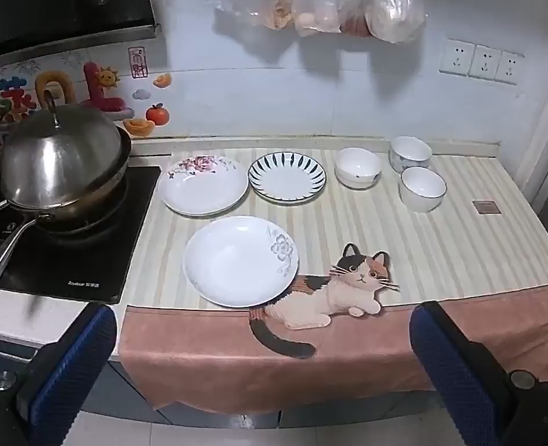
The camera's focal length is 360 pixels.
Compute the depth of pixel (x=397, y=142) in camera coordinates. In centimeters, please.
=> 86.6 centimeters or so.
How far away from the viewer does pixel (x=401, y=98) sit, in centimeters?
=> Estimated at 82.7 centimeters.
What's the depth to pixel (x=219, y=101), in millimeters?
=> 824 millimeters.
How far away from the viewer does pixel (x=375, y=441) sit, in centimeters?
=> The camera is 107.4 centimeters from pixel (x=375, y=441).
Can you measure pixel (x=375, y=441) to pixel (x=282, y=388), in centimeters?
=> 77.1 centimeters
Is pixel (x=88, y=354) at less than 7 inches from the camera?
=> yes
